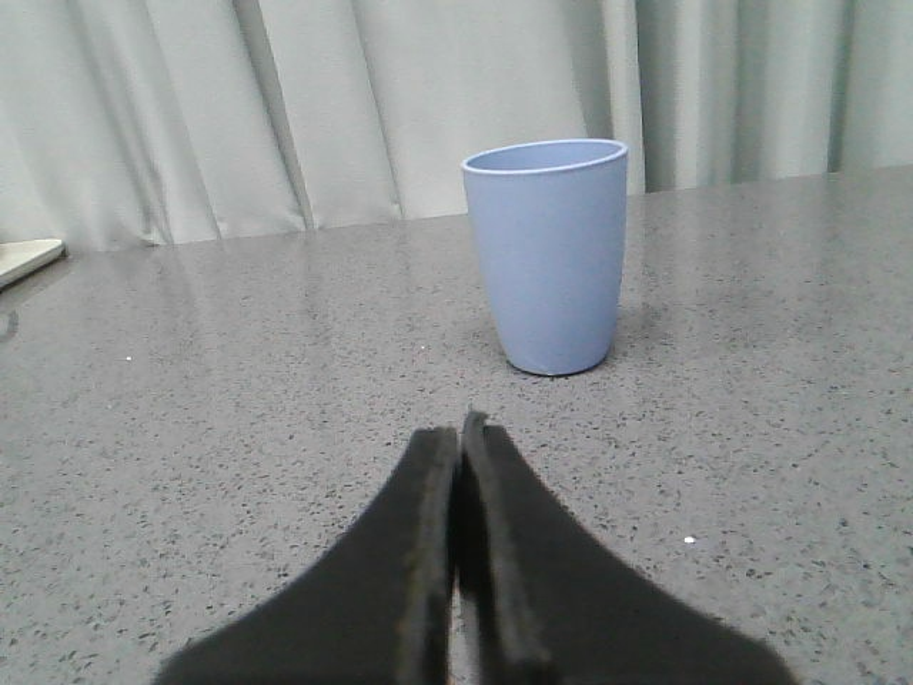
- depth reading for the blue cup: 30 centimetres.
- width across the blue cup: 7 centimetres.
